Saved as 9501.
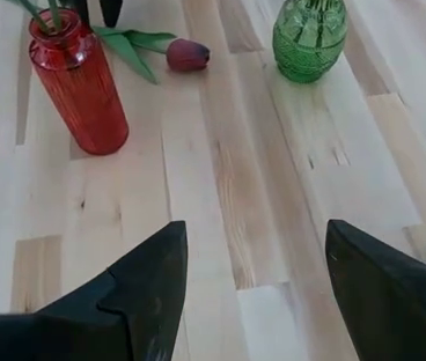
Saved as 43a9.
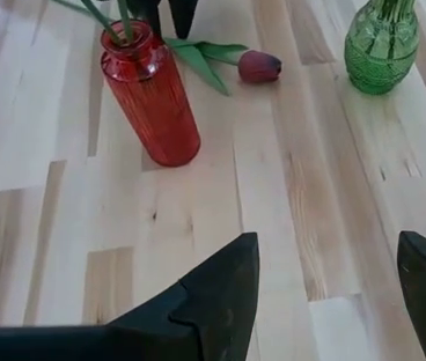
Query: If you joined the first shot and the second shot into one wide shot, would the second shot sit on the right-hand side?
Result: No
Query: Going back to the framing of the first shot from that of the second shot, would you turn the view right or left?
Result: Right
